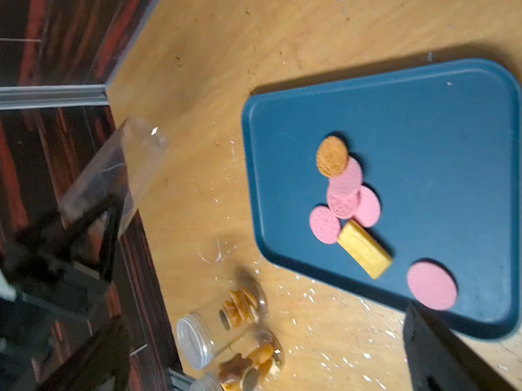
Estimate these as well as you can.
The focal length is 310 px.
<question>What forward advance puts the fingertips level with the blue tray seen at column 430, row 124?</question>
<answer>Approx. 18.9 cm</answer>
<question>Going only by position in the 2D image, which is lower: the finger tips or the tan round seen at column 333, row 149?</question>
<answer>The finger tips</answer>
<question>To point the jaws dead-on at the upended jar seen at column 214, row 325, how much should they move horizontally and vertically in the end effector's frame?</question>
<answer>Left 7.1 cm; down 29.9 cm</answer>
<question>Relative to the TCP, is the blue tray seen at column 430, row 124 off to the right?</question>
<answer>Yes</answer>
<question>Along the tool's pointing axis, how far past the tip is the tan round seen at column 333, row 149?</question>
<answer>Approx. 23.9 cm</answer>
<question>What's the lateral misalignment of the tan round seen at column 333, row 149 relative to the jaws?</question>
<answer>Right 7.3 cm</answer>
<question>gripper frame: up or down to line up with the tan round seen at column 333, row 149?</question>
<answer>Down</answer>
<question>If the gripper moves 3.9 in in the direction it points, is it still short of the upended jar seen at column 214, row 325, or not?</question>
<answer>Yes</answer>
